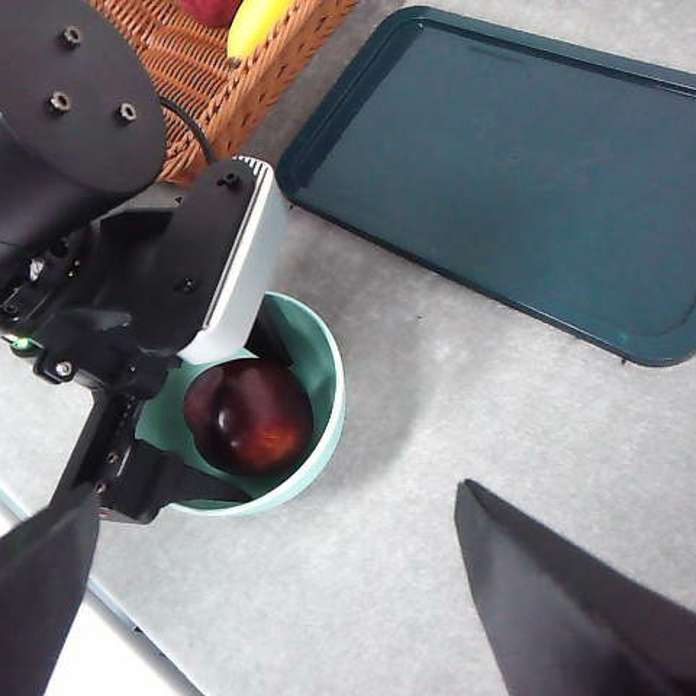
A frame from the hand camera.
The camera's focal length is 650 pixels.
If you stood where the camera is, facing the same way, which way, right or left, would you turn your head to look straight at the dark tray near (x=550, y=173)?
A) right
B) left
A)
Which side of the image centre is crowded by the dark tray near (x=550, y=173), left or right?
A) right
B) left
A)
